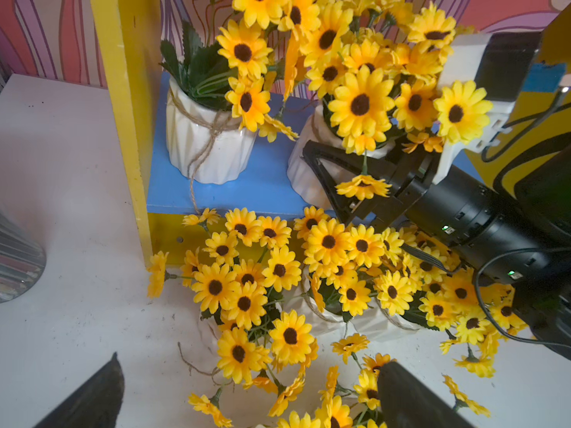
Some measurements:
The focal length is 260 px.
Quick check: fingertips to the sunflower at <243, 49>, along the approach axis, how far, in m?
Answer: 0.142 m
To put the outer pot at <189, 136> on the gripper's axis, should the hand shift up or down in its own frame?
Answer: up
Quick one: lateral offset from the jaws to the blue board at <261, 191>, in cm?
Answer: 1.4 cm right
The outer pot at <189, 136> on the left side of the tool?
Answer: yes
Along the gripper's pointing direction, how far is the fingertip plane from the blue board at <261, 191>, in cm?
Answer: 20.9 cm
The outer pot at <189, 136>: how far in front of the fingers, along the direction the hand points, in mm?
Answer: 172 mm
